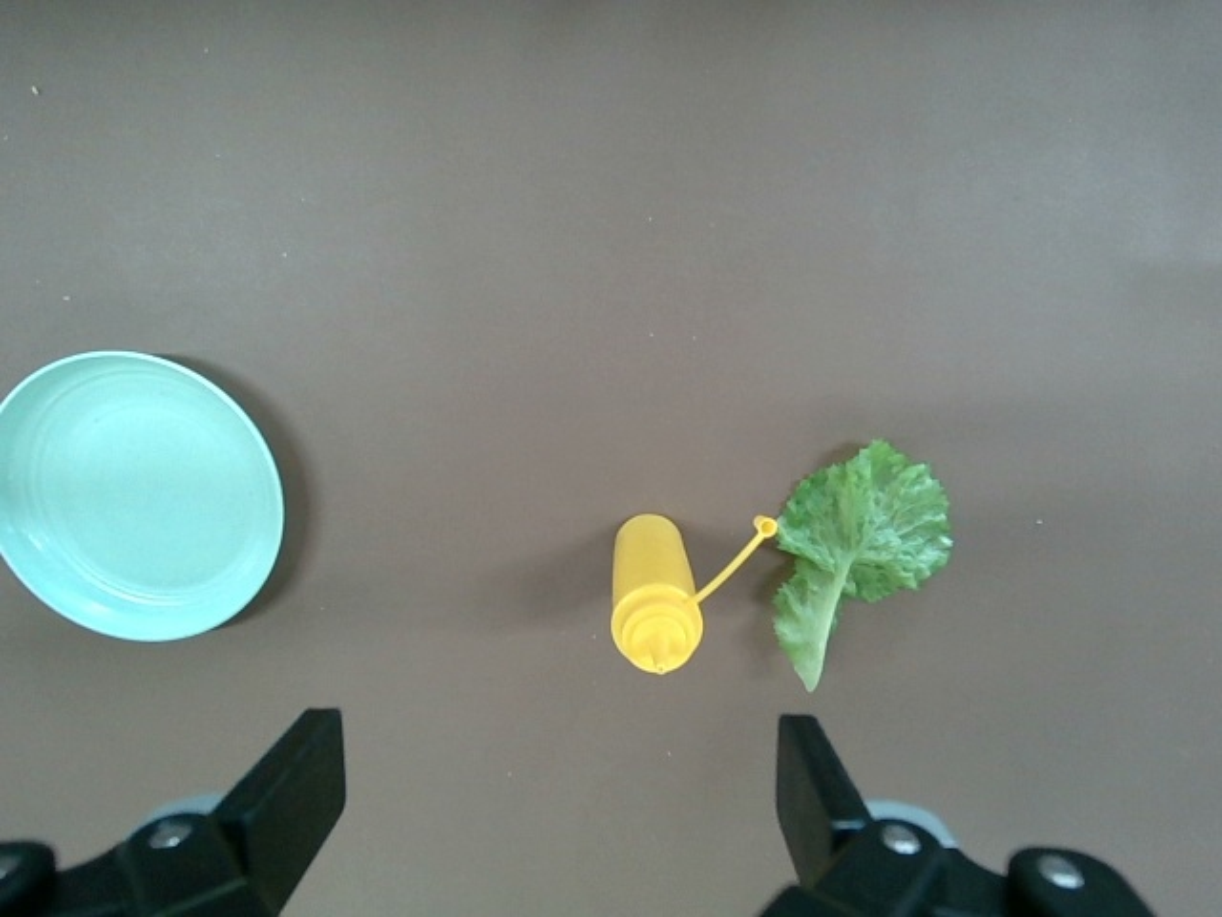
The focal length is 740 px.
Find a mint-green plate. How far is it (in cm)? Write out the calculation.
Position in the image: (142, 497)
Endpoints: (142, 354), (142, 639)
Apparent size = 639 - 354 = 285 px
Physical size ≈ 19.8 cm
Distance = focal length × physical size / apparent size = 740 × 19.8 / 285 = 51.4 cm
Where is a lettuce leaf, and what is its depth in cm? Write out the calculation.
Position in the image: (863, 526)
Endpoints: (776, 615), (929, 468)
Apparent size = √((929 - 776)² + (615 - 468)²) = 212 px
Physical size ≈ 14.4 cm
Distance = focal length × physical size / apparent size = 740 × 14.4 / 212 = 50.3 cm
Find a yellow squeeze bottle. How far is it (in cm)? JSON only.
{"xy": [655, 619], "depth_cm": 37.1}
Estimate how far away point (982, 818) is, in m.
0.568
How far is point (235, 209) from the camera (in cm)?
47.3
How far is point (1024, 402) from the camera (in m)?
0.502
